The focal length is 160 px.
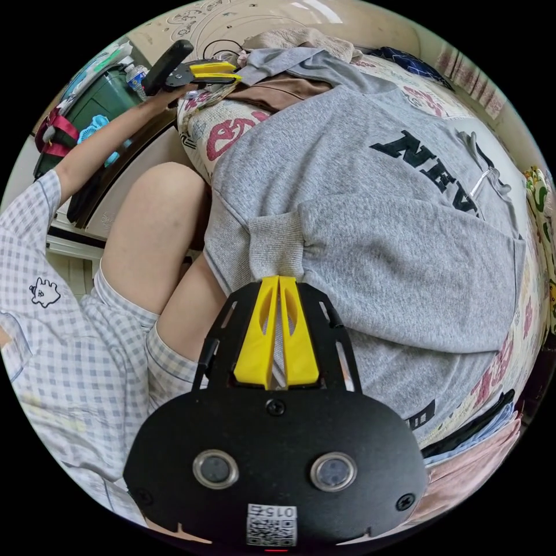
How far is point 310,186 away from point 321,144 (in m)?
0.107

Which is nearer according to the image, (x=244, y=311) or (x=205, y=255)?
(x=244, y=311)

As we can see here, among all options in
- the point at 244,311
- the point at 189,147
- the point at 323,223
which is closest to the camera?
the point at 244,311

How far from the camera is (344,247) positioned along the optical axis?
178mm

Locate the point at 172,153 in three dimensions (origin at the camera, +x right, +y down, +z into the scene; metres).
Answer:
(-0.362, -0.440, 0.390)

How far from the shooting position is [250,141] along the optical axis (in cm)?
22.2

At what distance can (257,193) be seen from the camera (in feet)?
0.717

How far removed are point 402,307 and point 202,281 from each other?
28.6 centimetres

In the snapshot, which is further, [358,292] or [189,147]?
[189,147]

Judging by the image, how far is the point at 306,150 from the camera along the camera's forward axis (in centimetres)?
22.3

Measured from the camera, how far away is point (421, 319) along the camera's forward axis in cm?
16.5

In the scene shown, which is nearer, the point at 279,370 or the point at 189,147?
the point at 279,370

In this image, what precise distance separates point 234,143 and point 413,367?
18.96 inches

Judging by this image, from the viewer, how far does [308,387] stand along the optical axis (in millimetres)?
57

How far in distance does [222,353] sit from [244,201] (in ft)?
0.695

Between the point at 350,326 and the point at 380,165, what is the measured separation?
0.842ft

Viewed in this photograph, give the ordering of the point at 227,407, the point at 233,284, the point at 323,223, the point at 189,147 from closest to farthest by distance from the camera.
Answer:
the point at 227,407 → the point at 323,223 → the point at 233,284 → the point at 189,147

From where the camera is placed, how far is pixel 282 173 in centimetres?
21.9

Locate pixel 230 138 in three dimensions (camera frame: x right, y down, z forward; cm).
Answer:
(-9.6, -29.4, 25.1)

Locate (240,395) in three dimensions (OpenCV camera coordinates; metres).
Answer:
(-0.013, 0.039, 0.047)

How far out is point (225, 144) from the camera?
9.99 inches

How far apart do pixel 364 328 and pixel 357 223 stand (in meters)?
0.122

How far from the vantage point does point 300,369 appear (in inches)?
2.41
